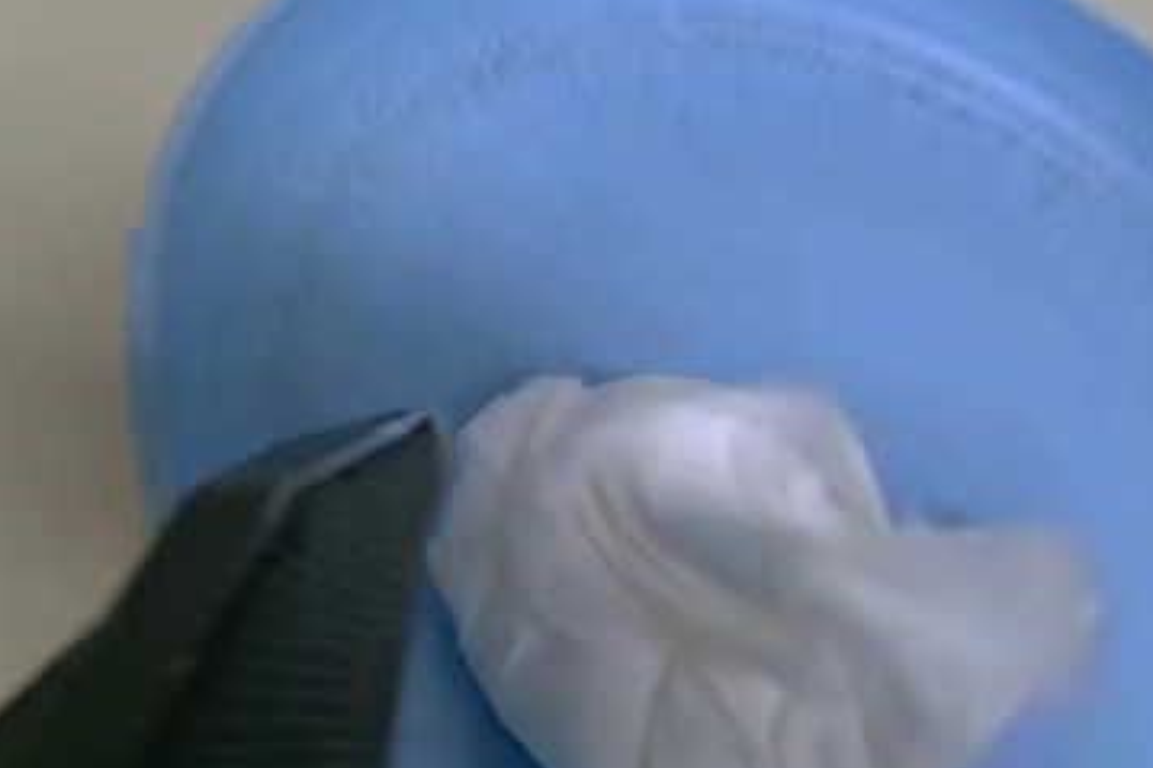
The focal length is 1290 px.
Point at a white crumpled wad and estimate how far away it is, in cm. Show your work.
Location: (727, 641)
Opposite edges: (531, 752), (868, 464)
Span in pixels = √((868 − 531)² + (752 − 464)²) = 443 px
Physical span ≈ 5.0 cm
Distance = focal length × physical span / span in pixels = 1290 × 5.0 / 443 = 14.6 cm
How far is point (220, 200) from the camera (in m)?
0.148
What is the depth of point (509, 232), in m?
0.187
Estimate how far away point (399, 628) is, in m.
0.092
